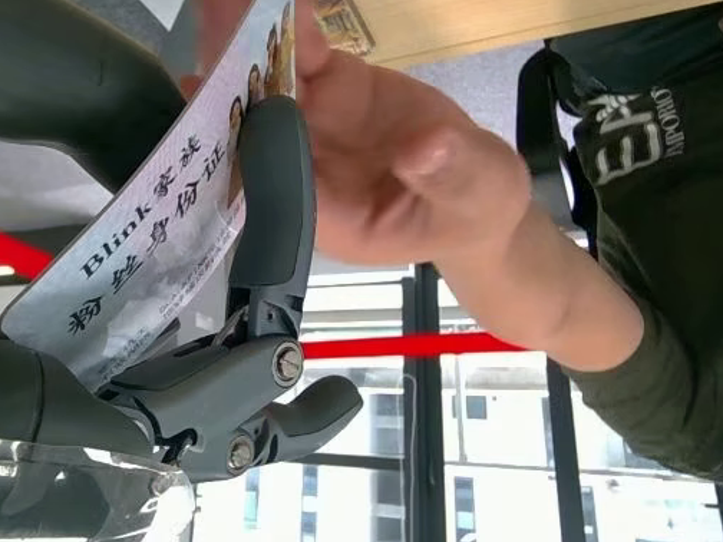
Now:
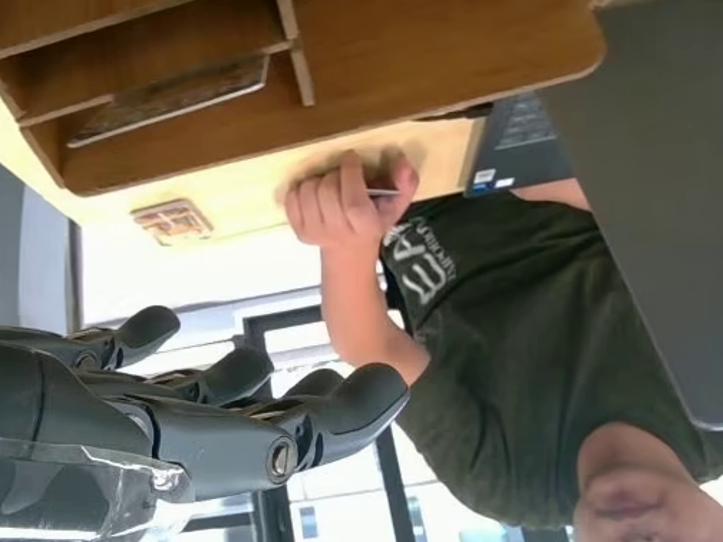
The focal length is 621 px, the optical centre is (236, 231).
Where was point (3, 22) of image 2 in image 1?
out of view
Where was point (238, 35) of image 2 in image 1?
out of view
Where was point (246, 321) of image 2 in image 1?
[418, 266]
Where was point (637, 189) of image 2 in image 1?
out of view
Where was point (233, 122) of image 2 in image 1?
out of view
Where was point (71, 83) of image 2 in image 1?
out of view
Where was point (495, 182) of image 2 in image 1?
out of view
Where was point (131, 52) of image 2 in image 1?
out of view
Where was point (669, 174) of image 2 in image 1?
out of view
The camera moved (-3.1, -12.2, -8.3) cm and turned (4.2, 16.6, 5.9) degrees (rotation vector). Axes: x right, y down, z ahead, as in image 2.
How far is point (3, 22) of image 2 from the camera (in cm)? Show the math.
Match in image 1: out of view, so can't triangulate
Depth by eye ≈ 19.9 cm
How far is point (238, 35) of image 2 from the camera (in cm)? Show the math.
Match in image 1: out of view, so can't triangulate
Depth by eye ≈ 20.2 cm
